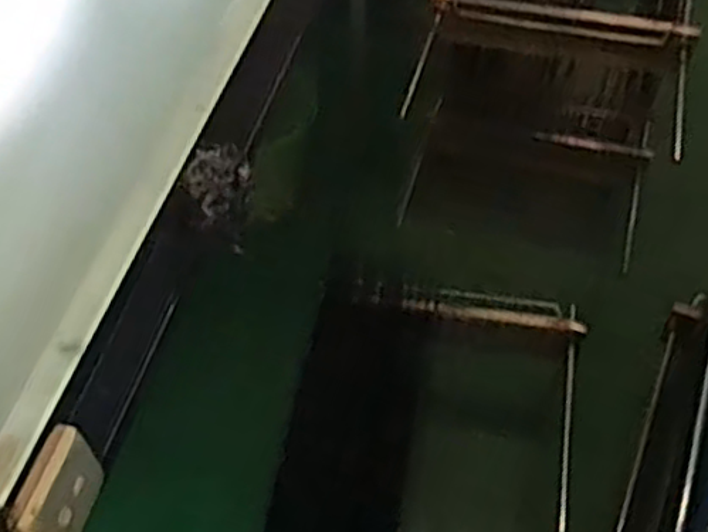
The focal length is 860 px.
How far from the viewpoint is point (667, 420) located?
122.7 centimetres

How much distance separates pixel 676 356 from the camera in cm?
129.3

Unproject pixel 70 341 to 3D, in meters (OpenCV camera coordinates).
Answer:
(-0.216, 0.057, 0.638)

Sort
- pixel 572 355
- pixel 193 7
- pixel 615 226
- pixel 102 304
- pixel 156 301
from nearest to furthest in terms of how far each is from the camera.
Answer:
1. pixel 102 304
2. pixel 156 301
3. pixel 193 7
4. pixel 572 355
5. pixel 615 226

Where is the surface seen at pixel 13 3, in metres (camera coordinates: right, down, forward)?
(-0.476, -0.365, 1.204)

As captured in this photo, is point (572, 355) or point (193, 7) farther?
point (572, 355)

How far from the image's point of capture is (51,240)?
707mm

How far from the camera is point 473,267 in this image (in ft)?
4.907

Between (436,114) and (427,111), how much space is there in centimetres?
1.6

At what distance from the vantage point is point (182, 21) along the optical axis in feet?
2.986

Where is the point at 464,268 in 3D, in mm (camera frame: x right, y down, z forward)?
(189, 7, 1495)

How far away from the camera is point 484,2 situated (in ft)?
4.625

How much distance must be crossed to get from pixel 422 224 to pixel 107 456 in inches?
35.54

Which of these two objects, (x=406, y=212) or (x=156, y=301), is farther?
(x=406, y=212)

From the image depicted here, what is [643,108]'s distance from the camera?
1498 mm

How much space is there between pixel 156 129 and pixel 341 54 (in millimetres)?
739

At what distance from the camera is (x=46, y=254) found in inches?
27.43

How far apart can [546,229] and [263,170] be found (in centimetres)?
49.9

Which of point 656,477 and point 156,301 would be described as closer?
point 156,301

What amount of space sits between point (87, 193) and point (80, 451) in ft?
0.763

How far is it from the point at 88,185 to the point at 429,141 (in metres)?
0.875

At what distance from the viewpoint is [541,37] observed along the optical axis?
5.013 feet

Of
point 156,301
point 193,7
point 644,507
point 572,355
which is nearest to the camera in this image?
point 156,301
